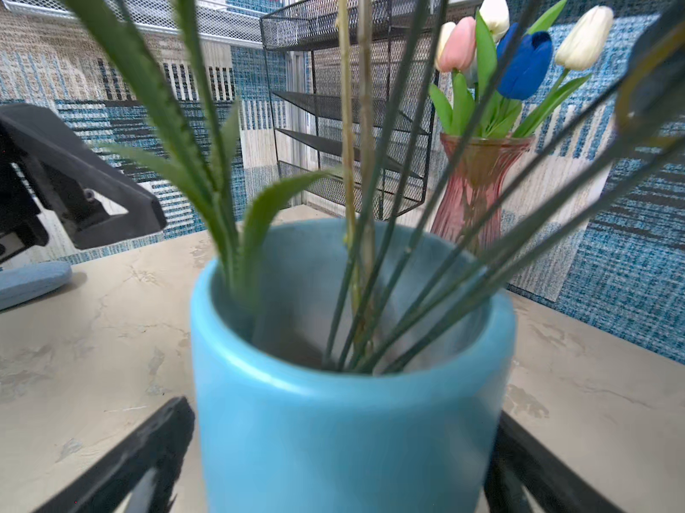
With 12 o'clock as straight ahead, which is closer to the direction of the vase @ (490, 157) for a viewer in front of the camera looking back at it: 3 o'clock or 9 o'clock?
9 o'clock.
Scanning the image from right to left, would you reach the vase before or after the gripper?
Before.
